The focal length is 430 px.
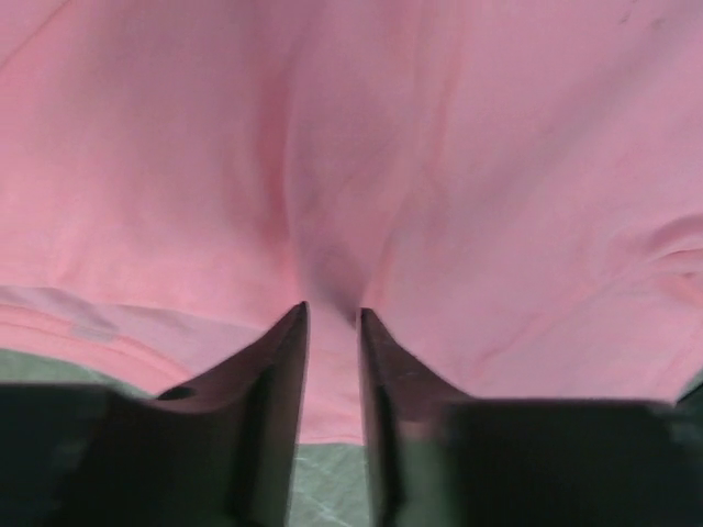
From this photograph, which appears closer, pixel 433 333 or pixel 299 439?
pixel 433 333

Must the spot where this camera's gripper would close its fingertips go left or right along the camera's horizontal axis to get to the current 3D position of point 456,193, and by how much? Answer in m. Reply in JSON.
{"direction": "right", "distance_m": 0.050}

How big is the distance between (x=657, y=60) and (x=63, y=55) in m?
0.209

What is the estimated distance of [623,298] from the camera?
0.237 meters

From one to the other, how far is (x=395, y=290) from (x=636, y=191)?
121 mm

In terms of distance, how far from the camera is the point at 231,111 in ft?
0.477

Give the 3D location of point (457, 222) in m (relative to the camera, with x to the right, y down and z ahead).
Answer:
(0.047, -0.019, 0.188)

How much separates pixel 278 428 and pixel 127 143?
0.106 m

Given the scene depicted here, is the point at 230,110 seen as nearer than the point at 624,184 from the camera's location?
Yes

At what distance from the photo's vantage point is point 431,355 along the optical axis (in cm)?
23.1

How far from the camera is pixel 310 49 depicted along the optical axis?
14.0 cm

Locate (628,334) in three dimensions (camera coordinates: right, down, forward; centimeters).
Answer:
(16.7, 4.1, 25.5)

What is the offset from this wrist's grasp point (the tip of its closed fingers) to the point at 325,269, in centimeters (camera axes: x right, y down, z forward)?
(-0.5, -1.6, 3.9)

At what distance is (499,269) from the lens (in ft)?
0.681

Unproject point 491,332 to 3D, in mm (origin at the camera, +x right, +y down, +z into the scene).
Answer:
(76, 35, 231)

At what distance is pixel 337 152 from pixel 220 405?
114 millimetres

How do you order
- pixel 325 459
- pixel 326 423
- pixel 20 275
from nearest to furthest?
pixel 20 275, pixel 326 423, pixel 325 459

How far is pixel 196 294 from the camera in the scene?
18.2 cm

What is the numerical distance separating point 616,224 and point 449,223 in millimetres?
88

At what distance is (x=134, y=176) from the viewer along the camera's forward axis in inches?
5.93

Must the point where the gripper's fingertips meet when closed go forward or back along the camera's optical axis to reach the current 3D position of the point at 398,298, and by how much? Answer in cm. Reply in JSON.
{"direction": "forward", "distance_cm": 5.5}

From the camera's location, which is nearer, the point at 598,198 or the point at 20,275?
the point at 20,275

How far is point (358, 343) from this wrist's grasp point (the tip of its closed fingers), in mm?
71

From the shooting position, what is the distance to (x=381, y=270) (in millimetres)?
194

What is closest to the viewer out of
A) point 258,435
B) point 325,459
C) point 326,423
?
point 258,435

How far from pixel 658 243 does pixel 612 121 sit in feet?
0.269

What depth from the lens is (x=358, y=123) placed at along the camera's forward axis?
0.511ft
